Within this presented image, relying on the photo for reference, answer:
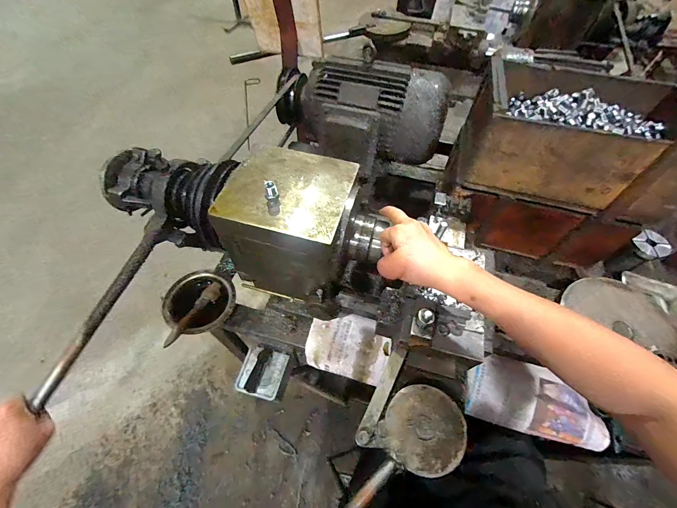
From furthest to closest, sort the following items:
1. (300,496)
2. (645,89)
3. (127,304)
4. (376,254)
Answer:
1. (127,304)
2. (300,496)
3. (645,89)
4. (376,254)

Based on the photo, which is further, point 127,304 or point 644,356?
point 127,304

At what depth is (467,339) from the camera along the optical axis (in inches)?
16.04

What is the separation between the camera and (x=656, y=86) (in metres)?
0.566

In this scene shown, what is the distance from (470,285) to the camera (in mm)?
334

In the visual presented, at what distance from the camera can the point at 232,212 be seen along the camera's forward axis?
1.282 feet

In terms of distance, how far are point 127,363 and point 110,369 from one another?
0.061 meters

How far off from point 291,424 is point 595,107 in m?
1.264

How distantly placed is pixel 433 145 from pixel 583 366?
49.9 centimetres

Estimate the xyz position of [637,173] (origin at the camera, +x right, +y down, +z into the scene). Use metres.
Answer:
(0.484, -0.130, 0.483)

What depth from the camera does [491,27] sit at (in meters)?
2.088

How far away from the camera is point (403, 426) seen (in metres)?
0.377

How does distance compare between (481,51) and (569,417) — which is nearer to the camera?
(569,417)

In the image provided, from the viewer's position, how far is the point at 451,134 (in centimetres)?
97.7

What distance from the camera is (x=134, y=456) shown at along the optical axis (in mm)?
1088

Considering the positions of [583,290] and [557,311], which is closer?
[557,311]

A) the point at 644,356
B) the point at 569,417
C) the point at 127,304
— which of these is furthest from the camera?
the point at 127,304

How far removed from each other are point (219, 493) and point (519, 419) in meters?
1.032

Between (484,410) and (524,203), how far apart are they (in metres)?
0.403

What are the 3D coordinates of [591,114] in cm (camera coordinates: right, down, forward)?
(44.8, -24.7, 52.6)

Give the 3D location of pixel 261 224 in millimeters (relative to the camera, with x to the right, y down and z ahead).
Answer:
(-99, -38, 383)

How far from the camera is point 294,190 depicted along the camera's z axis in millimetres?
418

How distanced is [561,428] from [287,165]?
637 mm
